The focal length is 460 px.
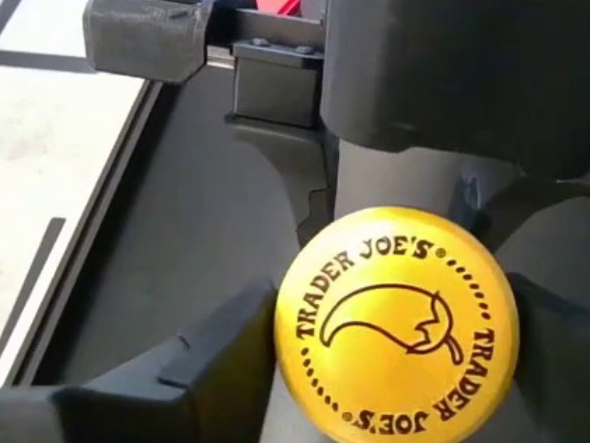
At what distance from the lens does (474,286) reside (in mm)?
82

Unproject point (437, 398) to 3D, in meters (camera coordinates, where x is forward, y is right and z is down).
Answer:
(0.081, 0.026, 0.033)

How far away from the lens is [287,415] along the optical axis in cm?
30.7

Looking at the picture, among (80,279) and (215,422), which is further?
(80,279)

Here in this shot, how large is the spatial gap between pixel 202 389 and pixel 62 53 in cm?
187.2

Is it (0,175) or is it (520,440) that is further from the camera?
(0,175)

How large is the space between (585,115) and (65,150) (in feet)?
5.227

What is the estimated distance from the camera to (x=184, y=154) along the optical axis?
16.40 inches

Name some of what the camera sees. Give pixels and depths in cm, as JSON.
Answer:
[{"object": "yellow-lidded jar", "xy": [398, 321], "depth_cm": 8.3}]

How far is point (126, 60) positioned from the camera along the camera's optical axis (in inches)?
4.73

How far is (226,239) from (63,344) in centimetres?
14.1

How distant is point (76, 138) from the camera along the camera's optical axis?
147.5cm

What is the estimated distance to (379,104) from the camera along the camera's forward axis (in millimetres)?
69

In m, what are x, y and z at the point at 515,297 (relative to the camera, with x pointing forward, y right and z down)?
(0.091, 0.047, 0.016)

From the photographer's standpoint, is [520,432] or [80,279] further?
[80,279]

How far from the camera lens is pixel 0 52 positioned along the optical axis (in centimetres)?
169.9

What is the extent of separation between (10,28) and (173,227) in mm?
1784

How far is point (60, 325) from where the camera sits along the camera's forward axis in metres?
0.363
